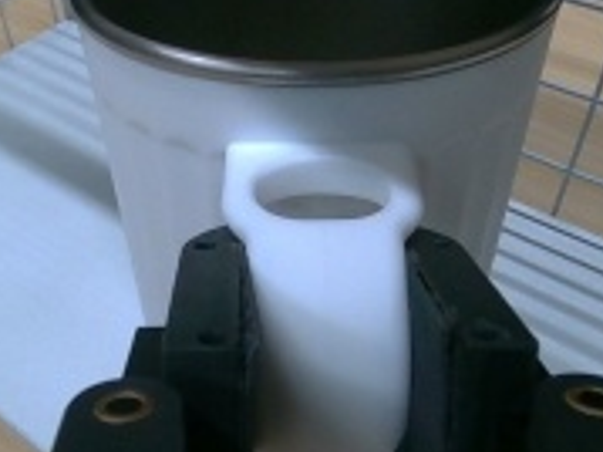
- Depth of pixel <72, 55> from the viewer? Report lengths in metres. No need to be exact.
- about 0.32 m
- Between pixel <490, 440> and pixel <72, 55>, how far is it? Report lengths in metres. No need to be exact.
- about 0.29 m
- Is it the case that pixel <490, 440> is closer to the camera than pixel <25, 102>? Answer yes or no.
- yes
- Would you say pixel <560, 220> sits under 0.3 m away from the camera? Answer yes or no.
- yes
